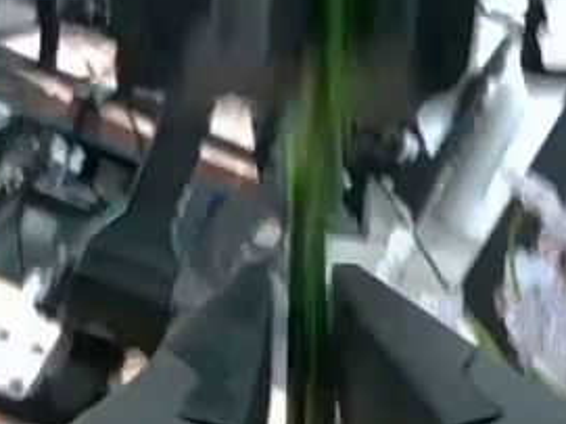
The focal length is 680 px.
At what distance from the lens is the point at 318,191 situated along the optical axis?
9.6cm

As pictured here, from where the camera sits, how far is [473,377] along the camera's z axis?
70 mm

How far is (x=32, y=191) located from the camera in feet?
7.81

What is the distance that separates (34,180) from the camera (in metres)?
2.44

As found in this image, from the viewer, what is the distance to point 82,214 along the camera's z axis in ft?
7.79

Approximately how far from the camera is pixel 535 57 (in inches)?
6.64

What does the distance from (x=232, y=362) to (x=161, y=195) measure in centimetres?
43.5

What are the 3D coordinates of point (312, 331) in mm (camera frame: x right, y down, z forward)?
(4, 17, 99)

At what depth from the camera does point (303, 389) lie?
99 millimetres

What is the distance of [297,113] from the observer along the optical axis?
0.10m

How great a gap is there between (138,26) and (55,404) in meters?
0.44

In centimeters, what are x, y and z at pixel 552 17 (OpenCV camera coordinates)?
(6.5, -4.7, 16.5)

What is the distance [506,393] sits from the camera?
6.7 centimetres

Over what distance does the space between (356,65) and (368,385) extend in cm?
4.2

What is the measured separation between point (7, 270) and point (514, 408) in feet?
6.42

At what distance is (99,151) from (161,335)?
44.10 inches

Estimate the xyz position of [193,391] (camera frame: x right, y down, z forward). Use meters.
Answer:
(-0.009, 0.017, 0.065)

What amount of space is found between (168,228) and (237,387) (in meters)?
0.43
